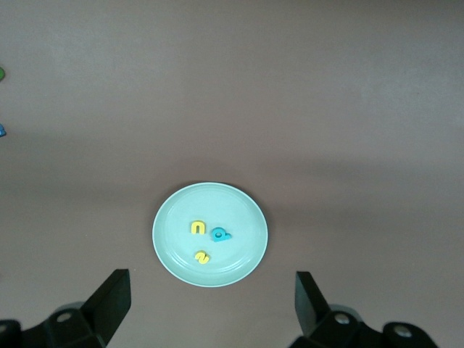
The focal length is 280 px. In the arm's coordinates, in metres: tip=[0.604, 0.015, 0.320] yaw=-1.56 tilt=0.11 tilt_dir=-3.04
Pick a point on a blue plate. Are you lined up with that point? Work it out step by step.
Blue plate: pixel (234, 249)
Where the gripper would land: (223, 168)
Gap right in the image ≈ 0.016 m
Gap up in the image ≈ -0.151 m
Image right, in the arm's axes = (cos(yaw), sin(yaw)) = (cos(-1.56), sin(-1.56)) = (0.011, -1.000)
Image up, in the arm's axes = (-sin(yaw), cos(yaw)) = (1.000, 0.011)
Move = gap right * image right + gap up * image up = 0.016 * (0.011, -1.000) + (-0.151) * (1.000, 0.011) = (-0.151, -0.018) m
Target = tip + move = (0.604, 0.015) + (-0.151, -0.018) = (0.453, -0.003) m
Length of the move = sqrt((-0.151)^2 + (-0.018)^2) = 0.152 m
Lined up (within 0.02 m)? 0.152 >= 0.02, so no
